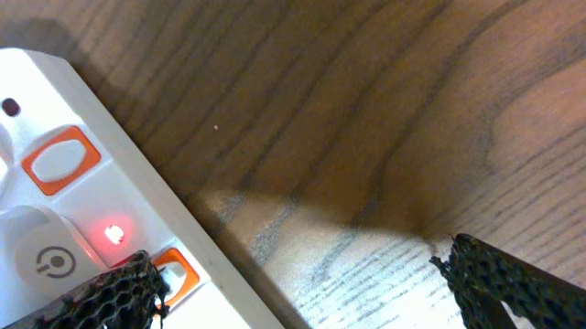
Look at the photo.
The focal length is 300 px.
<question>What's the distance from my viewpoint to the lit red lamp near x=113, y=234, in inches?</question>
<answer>From where the picture was taken, the lit red lamp near x=113, y=234 is about 3.9in away.</answer>
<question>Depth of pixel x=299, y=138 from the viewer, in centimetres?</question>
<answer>Measured from the camera, pixel x=299, y=138 is 11.0cm away.</answer>
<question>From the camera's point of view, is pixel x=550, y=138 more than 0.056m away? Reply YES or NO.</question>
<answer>YES.</answer>
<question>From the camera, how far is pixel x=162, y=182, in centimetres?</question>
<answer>Along the camera's viewing axis, pixel x=162, y=182 is 11.5cm out.</answer>
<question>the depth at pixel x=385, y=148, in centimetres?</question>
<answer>The z-distance from the camera to pixel x=385, y=148 is 10.5cm.</answer>
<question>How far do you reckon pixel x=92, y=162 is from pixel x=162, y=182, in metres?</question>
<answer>Measured point to point, pixel x=92, y=162 and pixel x=162, y=182 are 0.024m apart.</answer>
